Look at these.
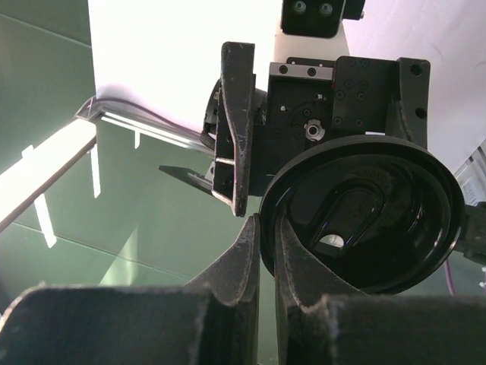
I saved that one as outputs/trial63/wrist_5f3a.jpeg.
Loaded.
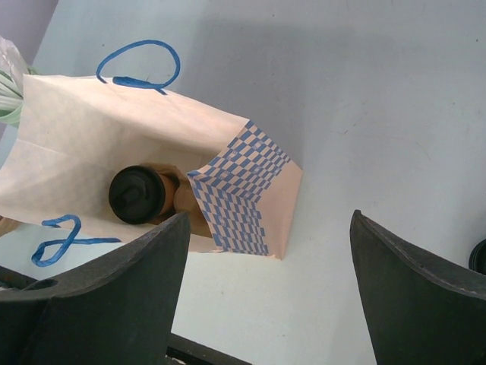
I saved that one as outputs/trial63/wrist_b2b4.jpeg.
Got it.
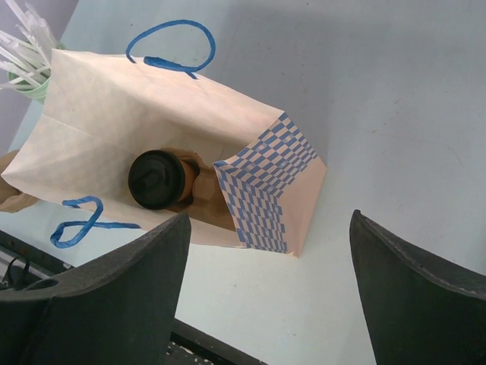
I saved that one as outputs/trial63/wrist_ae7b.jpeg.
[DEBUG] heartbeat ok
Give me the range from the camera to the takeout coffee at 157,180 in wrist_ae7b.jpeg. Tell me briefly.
Close to 48.4cm.
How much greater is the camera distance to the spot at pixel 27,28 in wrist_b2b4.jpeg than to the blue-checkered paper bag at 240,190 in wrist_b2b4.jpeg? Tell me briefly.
The spot at pixel 27,28 in wrist_b2b4.jpeg sits 46.2cm further back.
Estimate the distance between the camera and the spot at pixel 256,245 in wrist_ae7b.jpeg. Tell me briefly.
Maybe 29.6cm.
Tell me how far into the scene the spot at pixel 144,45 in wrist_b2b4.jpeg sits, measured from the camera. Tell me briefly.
71.0cm or so.
